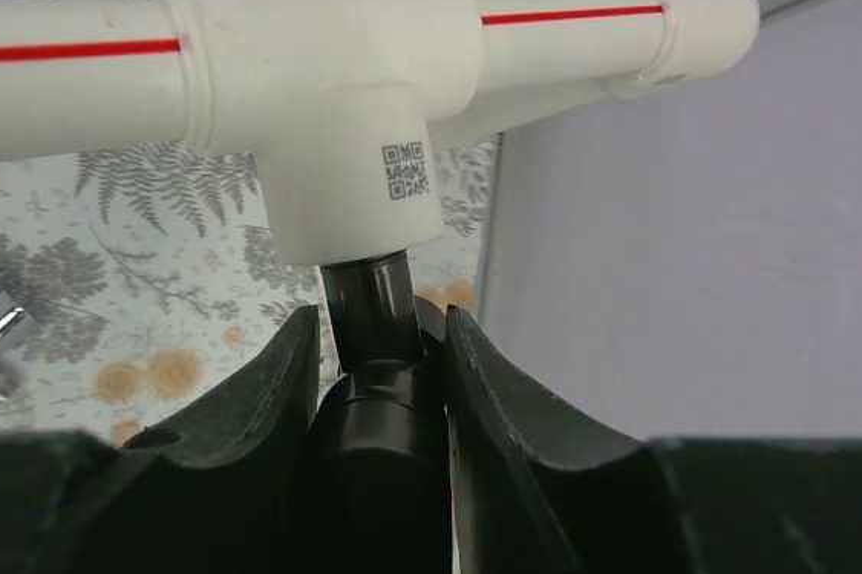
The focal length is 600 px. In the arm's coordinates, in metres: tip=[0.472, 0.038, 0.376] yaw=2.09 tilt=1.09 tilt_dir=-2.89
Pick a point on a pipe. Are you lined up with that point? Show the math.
Pipe: pixel (26, 78)
Where the gripper would land if it went straight down: (380, 323)
Error right in the picture ≈ -0.077 m
Error up in the picture ≈ 0.033 m
Picture right, in the arm's axes = (cos(yaw), sin(yaw)) = (cos(2.09), sin(2.09)) = (-0.496, 0.868)
Picture up, in the arm's axes = (-sin(yaw), cos(yaw)) = (-0.868, -0.496)
Move = error right × picture right + error up × picture up = -0.077 × (-0.496, 0.868) + 0.033 × (-0.868, -0.496) = (0.010, -0.083) m
Target = tip + move = (0.472, 0.038) + (0.010, -0.083) = (0.482, -0.045) m
Length of the move = √(0.010² + (-0.083)²) = 0.084 m
Lined up (within 0.02 m)? 0.084 ≥ 0.02, so no
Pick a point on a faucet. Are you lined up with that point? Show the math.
Faucet: pixel (5, 316)
Where the gripper would land if it went straight down: (380, 323)
Error right in the picture ≈ -0.110 m
Error up in the picture ≈ 0.011 m
Picture right, in the arm's axes = (cos(yaw), sin(yaw)) = (cos(2.09), sin(2.09)) = (-0.496, 0.868)
Picture up, in the arm's axes = (-sin(yaw), cos(yaw)) = (-0.868, -0.496)
Move = error right × picture right + error up × picture up = -0.110 × (-0.496, 0.868) + 0.011 × (-0.868, -0.496) = (0.045, -0.101) m
Target = tip + move = (0.472, 0.038) + (0.045, -0.101) = (0.517, -0.063) m
Length of the move = √(0.045² + (-0.101)²) = 0.111 m
Lined up (within 0.02 m)? 0.111 ≥ 0.02, so no
